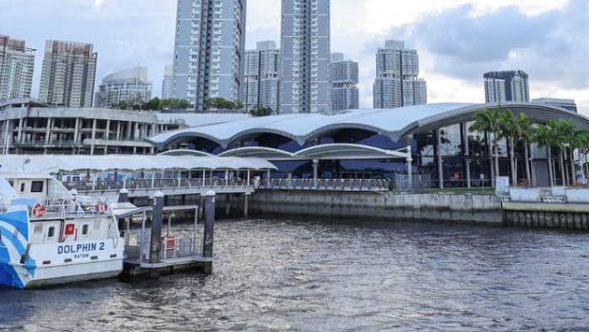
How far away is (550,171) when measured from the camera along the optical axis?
279 ft

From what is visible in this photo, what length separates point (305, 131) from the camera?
248 feet

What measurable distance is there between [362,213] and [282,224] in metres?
11.1

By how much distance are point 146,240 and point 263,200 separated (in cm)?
3867

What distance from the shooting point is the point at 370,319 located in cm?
1767

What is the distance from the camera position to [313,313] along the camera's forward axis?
58.9ft

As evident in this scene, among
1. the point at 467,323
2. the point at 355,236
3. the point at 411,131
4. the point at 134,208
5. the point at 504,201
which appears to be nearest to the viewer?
the point at 467,323

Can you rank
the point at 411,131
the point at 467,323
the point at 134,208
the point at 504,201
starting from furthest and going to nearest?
1. the point at 411,131
2. the point at 504,201
3. the point at 134,208
4. the point at 467,323

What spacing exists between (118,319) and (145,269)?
6.29 meters

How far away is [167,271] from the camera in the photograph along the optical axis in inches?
906

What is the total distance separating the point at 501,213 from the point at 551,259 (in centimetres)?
2023

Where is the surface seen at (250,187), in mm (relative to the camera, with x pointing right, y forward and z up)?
(-5320, 57943, -2510)

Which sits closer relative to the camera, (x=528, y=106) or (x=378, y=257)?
(x=378, y=257)

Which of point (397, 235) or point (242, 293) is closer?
point (242, 293)

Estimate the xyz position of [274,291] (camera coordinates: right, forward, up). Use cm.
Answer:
(-94, 2102, -511)

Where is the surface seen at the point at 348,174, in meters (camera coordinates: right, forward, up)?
(6.78, 73.04, -1.20)

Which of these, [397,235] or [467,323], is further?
[397,235]

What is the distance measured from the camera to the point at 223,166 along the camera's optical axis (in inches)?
2197

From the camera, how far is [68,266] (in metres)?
19.5

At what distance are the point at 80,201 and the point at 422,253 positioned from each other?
20.5 metres

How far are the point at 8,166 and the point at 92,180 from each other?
762 inches

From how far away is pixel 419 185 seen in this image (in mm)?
68008

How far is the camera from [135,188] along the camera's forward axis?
43.9 metres
